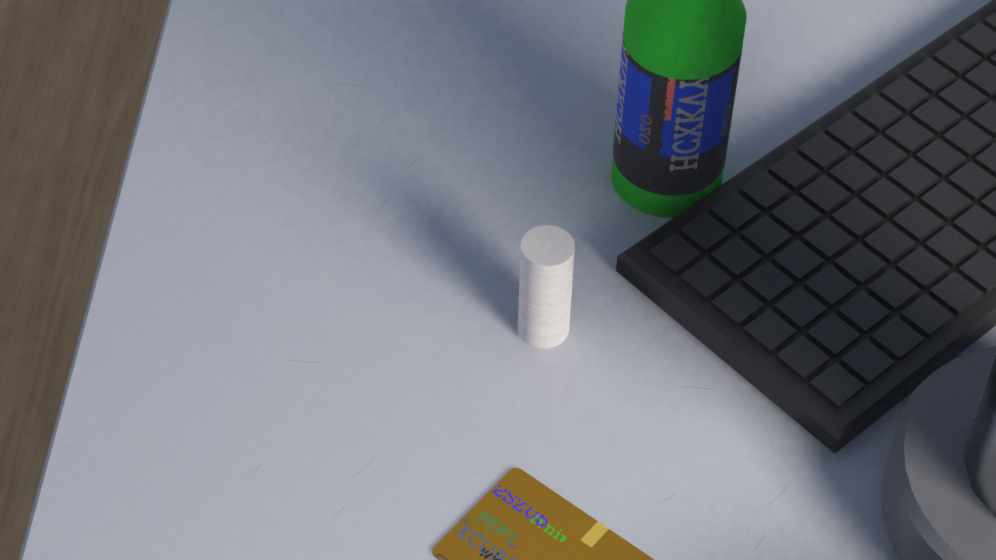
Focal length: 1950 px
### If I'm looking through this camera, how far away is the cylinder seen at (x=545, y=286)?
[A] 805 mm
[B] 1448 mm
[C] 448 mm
[A] 805 mm

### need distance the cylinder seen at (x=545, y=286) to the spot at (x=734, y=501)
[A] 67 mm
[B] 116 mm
[B] 116 mm

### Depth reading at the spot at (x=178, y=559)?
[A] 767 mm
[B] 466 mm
[A] 767 mm

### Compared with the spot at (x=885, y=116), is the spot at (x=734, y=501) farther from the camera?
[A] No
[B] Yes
[A] No

